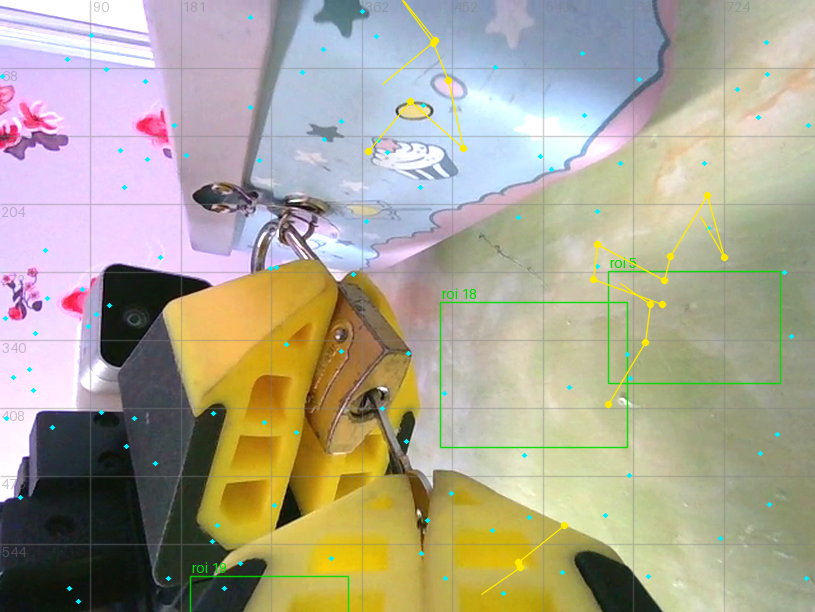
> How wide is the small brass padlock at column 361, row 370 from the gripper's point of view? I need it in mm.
About 19 mm.
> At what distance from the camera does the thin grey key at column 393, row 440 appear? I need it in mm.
113 mm or so.
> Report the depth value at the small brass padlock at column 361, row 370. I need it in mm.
Estimated at 102 mm.
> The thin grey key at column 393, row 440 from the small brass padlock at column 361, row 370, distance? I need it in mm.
Around 21 mm.
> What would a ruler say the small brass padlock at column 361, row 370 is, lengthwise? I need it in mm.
close to 34 mm
